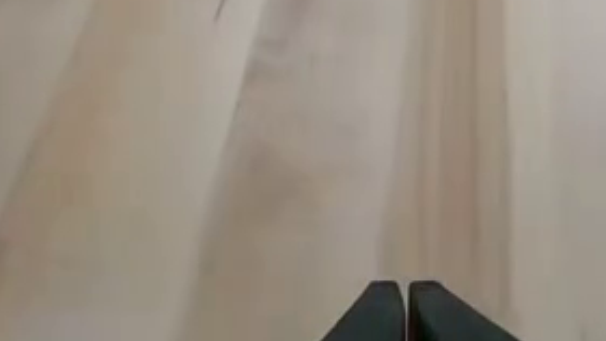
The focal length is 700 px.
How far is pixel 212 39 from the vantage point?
0.643ft

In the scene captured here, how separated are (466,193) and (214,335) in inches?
2.89

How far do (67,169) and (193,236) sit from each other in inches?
1.38

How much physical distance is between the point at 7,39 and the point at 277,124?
0.246 feet

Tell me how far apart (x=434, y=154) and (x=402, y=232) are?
0.084 ft

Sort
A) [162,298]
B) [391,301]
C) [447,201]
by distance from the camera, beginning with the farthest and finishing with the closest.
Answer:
[447,201]
[162,298]
[391,301]

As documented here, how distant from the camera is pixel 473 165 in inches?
7.26

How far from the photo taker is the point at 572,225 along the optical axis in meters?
0.178

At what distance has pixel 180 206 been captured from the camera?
17.0cm

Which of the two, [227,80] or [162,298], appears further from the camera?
[227,80]

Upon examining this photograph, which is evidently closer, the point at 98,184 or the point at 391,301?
the point at 391,301

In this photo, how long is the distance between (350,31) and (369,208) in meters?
0.058

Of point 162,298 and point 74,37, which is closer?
point 162,298

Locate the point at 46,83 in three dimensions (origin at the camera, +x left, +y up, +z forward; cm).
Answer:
(6.6, 2.2, 18.4)

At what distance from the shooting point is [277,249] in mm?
167

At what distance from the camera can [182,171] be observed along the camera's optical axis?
0.573ft

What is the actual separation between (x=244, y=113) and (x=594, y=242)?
0.318 feet

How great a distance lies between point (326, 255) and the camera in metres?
0.167

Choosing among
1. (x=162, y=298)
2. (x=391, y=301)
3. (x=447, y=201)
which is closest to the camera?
(x=391, y=301)

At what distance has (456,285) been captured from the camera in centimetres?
16.6

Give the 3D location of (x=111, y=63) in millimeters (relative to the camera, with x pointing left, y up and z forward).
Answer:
(51, 28, 189)

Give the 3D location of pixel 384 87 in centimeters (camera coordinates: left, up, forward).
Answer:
(-2.3, 2.3, 19.4)

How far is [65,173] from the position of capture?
0.171 m
